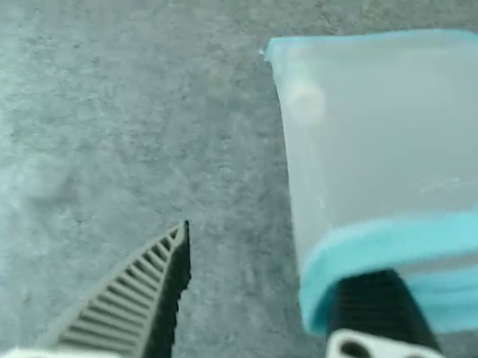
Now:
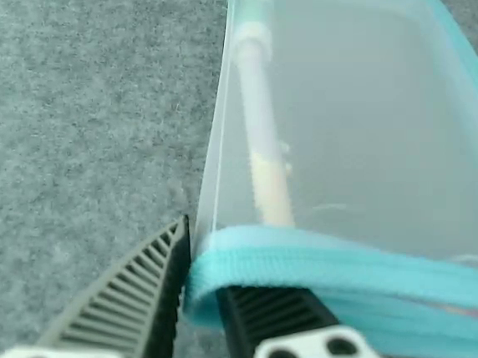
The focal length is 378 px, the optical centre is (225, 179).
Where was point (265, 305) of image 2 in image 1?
on the gripper
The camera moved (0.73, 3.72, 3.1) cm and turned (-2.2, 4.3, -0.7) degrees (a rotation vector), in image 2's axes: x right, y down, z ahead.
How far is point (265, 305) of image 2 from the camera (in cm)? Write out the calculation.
Same point in image 1: it moves with the camera, so can't triangulate
Estimated depth ≈ 8.2 cm
